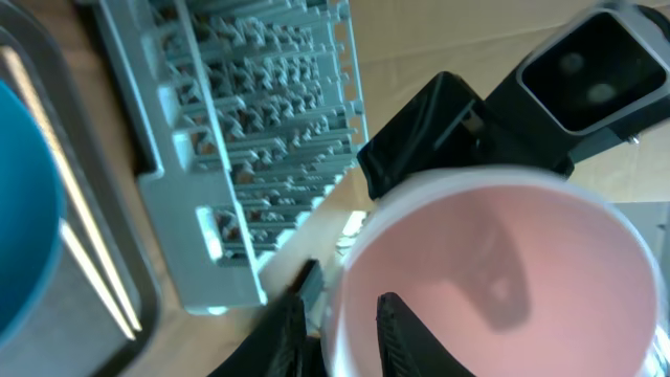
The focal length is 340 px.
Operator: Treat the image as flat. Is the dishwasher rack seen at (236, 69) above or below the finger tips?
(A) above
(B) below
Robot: (A) above
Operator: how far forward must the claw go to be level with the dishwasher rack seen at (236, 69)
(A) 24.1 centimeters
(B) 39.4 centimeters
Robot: (B) 39.4 centimeters
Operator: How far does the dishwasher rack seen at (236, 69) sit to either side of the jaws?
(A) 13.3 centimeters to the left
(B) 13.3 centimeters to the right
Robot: (A) 13.3 centimeters to the left
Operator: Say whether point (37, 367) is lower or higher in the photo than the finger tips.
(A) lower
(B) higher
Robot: (A) lower
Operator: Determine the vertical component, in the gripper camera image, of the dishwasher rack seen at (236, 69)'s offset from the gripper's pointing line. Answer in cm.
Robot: 1.7 centimeters up.
